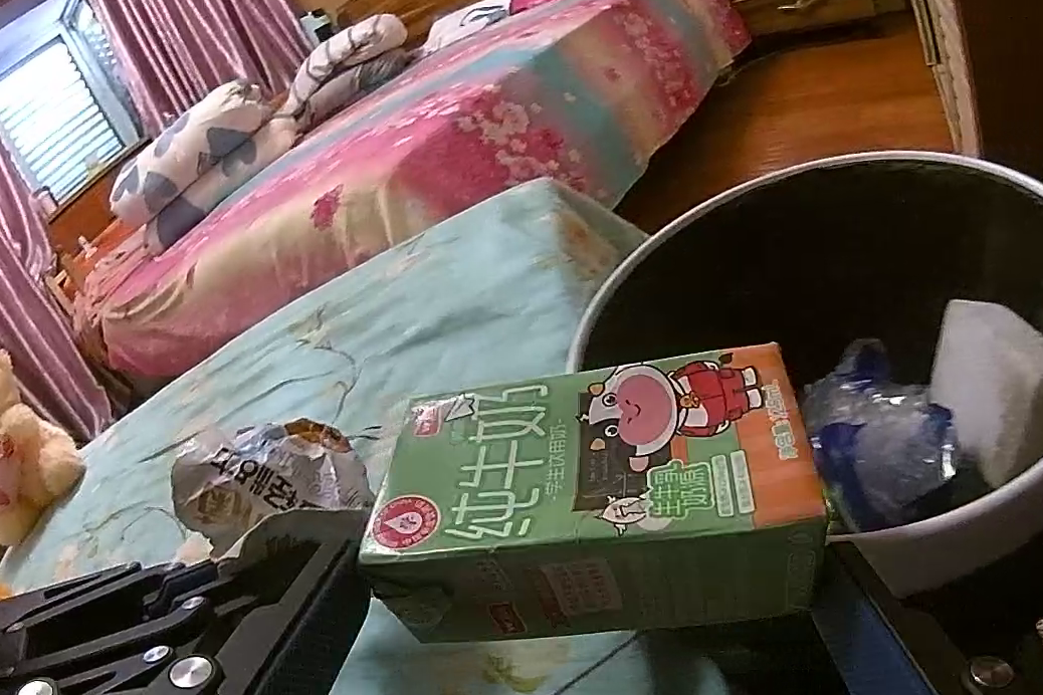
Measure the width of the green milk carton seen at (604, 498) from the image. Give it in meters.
0.047 meters
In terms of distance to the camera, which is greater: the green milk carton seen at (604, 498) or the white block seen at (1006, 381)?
the white block
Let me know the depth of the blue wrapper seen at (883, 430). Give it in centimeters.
17.0 centimeters
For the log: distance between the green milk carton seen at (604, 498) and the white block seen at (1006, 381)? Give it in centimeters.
13.5 centimeters
